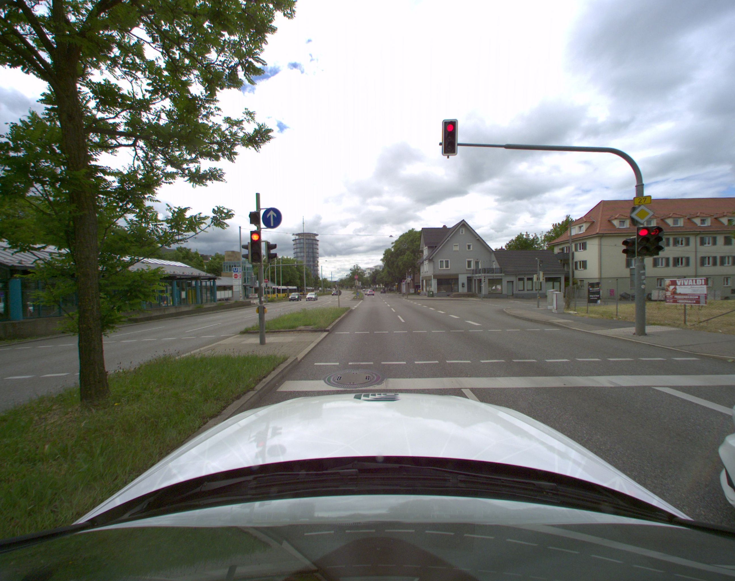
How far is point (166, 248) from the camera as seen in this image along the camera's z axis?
353 cm

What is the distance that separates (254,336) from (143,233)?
5969mm

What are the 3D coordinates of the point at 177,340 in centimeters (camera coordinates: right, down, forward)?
(-661, 172, 929)

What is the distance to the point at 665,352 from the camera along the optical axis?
646cm

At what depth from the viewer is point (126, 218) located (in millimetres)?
3502

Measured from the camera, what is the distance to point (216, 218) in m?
3.67

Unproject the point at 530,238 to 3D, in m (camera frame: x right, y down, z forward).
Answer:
(28.35, -8.94, 49.54)

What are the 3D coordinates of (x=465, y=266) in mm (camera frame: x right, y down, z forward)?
(14672, -3519, 43617)

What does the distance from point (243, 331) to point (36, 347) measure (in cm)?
723

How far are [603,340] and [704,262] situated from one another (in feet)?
170

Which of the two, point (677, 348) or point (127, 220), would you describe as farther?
point (677, 348)

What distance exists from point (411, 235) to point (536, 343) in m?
56.0

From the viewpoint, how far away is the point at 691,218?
40793mm

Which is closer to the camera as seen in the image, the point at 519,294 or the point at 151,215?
the point at 151,215

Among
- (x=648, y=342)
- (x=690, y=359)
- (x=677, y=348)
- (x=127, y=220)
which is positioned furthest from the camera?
(x=648, y=342)

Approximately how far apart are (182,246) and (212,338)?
6.67 metres

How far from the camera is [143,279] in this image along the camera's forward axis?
3.37m

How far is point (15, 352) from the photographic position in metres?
8.88

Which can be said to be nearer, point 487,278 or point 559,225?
point 487,278

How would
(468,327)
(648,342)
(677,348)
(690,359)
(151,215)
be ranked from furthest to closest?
(468,327) > (648,342) > (677,348) > (690,359) > (151,215)

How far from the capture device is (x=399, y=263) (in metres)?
58.5

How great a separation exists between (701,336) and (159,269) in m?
12.6

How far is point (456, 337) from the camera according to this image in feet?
28.3
